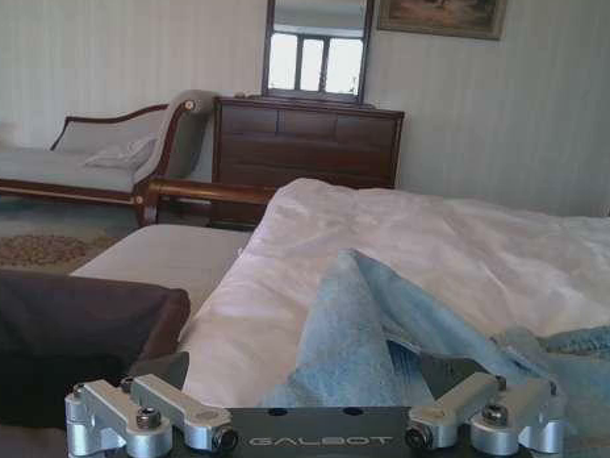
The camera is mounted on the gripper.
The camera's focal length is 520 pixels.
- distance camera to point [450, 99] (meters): 3.61
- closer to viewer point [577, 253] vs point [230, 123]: point [577, 253]
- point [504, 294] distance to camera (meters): 0.88
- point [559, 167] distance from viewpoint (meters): 3.68
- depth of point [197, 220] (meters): 3.54
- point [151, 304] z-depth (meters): 0.65
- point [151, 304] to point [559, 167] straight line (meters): 3.64
